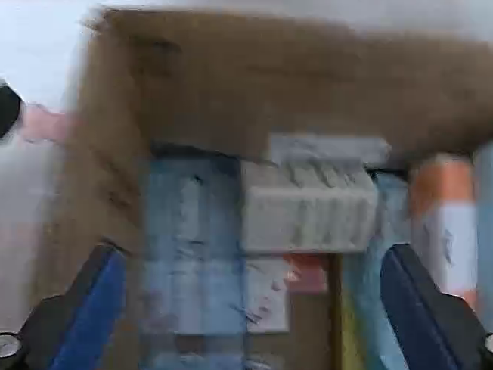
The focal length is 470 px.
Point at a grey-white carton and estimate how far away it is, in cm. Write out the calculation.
Pixel: (311, 212)
Opposite edges: (242, 208), (378, 206)
Size in the image = sqrt((378 - 242)^2 + (208 - 206)^2) = 136 px
True size: about 9.5 cm
Distance from the camera = focal length * true size / size in the image = 470 * 9.5 / 136 = 32.8 cm
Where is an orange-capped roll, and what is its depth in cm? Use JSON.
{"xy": [442, 222], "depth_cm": 29.5}
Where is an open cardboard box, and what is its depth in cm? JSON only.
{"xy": [170, 70], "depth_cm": 27.2}
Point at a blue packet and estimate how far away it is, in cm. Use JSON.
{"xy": [193, 267], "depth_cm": 33.5}
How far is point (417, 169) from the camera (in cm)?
33.7
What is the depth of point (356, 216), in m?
0.318
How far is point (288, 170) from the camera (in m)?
0.331
